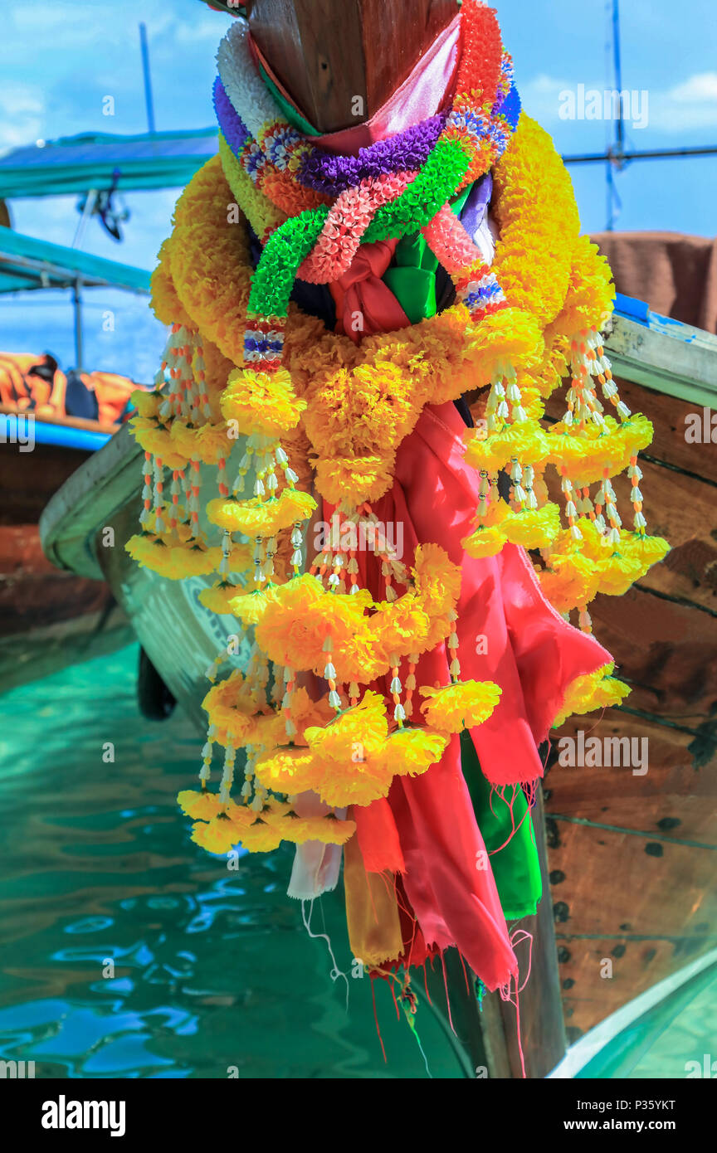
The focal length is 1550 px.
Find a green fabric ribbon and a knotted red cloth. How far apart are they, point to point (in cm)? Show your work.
Green fabric ribbon: at (498, 831), depth ≈ 156.7 cm
Knotted red cloth: at (504, 739), depth ≈ 149.4 cm
Offset across the image ≈ 10.1 cm
Depth offset = 156.7 − 149.4 = 7.3 cm
Straight-line distance = √(offset across the image² + depth offset²) = √(10.1² + 7.3²) = 12.5 cm
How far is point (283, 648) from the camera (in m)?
1.427
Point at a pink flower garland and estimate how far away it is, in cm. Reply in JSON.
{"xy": [349, 226], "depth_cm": 139.6}
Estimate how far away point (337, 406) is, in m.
1.422
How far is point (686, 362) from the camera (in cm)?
177.7
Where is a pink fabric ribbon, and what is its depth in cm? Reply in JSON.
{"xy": [400, 104], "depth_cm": 141.6}
